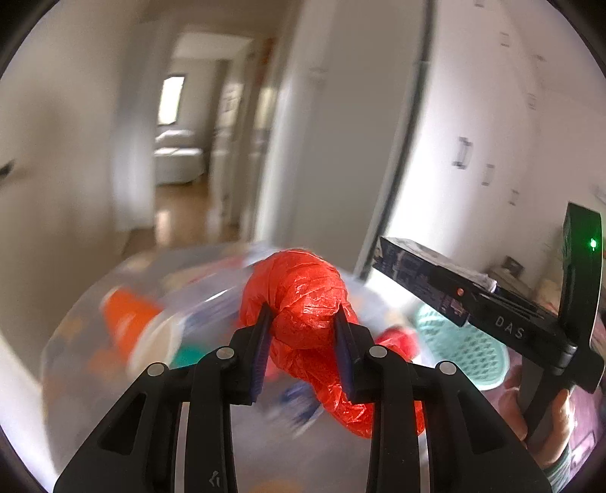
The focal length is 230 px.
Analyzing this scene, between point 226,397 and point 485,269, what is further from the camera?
point 485,269

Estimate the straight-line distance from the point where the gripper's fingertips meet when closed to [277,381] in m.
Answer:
0.169

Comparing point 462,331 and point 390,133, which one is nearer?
point 462,331

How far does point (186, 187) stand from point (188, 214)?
3.465 feet

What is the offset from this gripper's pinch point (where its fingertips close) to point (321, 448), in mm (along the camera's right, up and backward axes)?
(20, -172, -48)

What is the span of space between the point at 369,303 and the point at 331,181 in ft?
2.028

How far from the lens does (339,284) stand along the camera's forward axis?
12.3 centimetres

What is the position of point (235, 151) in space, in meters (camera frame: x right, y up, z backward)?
(-0.662, 0.965, -2.066)

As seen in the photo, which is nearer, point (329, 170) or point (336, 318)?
point (336, 318)

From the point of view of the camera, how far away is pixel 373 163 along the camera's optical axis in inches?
27.26

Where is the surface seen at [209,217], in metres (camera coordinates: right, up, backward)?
(-1.043, 0.373, -2.439)

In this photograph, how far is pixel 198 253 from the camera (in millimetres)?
421

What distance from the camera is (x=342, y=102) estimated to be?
31.50 inches

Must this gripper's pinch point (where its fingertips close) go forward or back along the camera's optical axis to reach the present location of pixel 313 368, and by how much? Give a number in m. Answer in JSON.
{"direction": "back", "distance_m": 0.019}

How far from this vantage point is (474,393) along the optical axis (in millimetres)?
49

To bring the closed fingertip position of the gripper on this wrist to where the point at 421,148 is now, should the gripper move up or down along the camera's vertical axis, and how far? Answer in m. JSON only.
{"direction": "up", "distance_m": 0.342}

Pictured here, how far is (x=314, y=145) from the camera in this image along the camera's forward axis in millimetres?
1002

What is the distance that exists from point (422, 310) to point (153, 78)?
2.413 m

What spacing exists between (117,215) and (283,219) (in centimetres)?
176.4

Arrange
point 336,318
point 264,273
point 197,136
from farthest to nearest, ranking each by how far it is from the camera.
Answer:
point 197,136, point 264,273, point 336,318

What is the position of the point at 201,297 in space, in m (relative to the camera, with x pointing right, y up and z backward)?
(-0.124, -0.057, -0.261)

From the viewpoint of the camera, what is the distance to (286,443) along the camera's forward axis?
0.586 ft

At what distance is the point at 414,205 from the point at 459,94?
18.53 inches

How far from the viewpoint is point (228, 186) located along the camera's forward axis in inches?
90.21

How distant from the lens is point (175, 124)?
3.779m

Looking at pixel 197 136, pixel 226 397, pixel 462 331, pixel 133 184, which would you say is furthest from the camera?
pixel 197 136

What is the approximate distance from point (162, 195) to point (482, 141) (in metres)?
3.411
